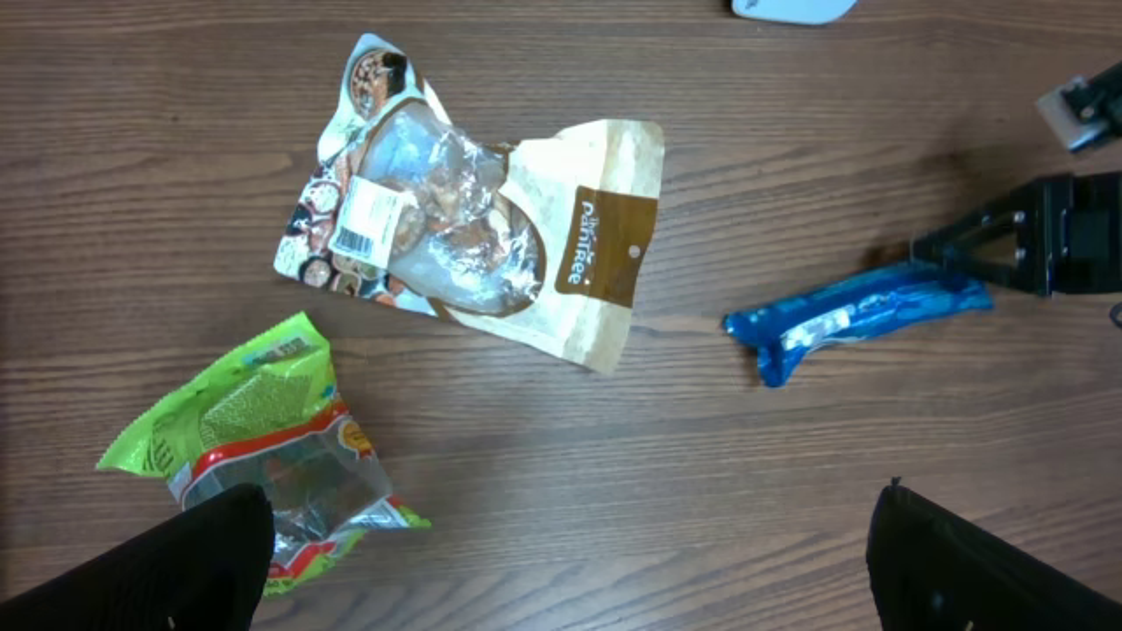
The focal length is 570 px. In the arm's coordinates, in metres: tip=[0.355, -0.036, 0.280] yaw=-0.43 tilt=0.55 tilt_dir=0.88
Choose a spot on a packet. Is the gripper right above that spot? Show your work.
Packet: at (905, 295)
Where the gripper would land: (493, 397)
Gap right in the picture ≈ 0.277 m
Gap up in the picture ≈ 0.073 m
Picture right, in the arm's axes = (cos(yaw), sin(yaw)) = (cos(-0.43), sin(-0.43)) = (0.909, -0.417)
Picture up, in the arm's axes = (-sin(yaw), cos(yaw)) = (0.417, 0.909)
Move = gap right × picture right + gap up × picture up = 0.277 × (0.909, -0.417) + 0.073 × (0.417, 0.909) = (0.282, -0.049) m
New position = tip + move = (0.355, -0.036) + (0.282, -0.049) = (0.637, -0.085) m
Length of the move = √(0.282² + (-0.049)²) = 0.286 m
Lined up (within 0.02 m)? 0.286 ≥ 0.02, so no
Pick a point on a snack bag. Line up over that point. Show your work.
Snack bag: at (488, 237)
Where the gripper would land: (493, 397)
Gap right in the picture ≈ -0.007 m
Gap up in the picture ≈ 0.101 m
Picture right, in the arm's axes = (cos(yaw), sin(yaw)) = (cos(-0.43), sin(-0.43)) = (0.909, -0.417)
Picture up, in the arm's axes = (-sin(yaw), cos(yaw)) = (0.417, 0.909)
Move = gap right × picture right + gap up × picture up = -0.007 × (0.909, -0.417) + 0.101 × (0.417, 0.909) = (0.036, 0.095) m
New position = tip + move = (0.355, -0.036) + (0.036, 0.095) = (0.391, 0.059) m
Length of the move = √(0.036² + 0.095²) = 0.102 m
Lined up already (within 0.02 m)? 0.102 ≥ 0.02, so no
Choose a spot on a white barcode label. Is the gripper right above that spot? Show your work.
White barcode label: at (363, 228)
Where the gripper would land: (493, 397)
Gap right in the picture ≈ -0.081 m
Gap up in the picture ≈ 0.103 m
Picture right, in the arm's axes = (cos(yaw), sin(yaw)) = (cos(-0.43), sin(-0.43)) = (0.909, -0.417)
Picture up, in the arm's axes = (-sin(yaw), cos(yaw)) = (0.417, 0.909)
Move = gap right × picture right + gap up × picture up = -0.081 × (0.909, -0.417) + 0.103 × (0.417, 0.909) = (-0.031, 0.127) m
New position = tip + move = (0.355, -0.036) + (-0.031, 0.127) = (0.324, 0.091) m
Length of the move = √((-0.031)² + 0.127²) = 0.131 m
Lined up (within 0.02 m)? 0.131 ≥ 0.02, so no
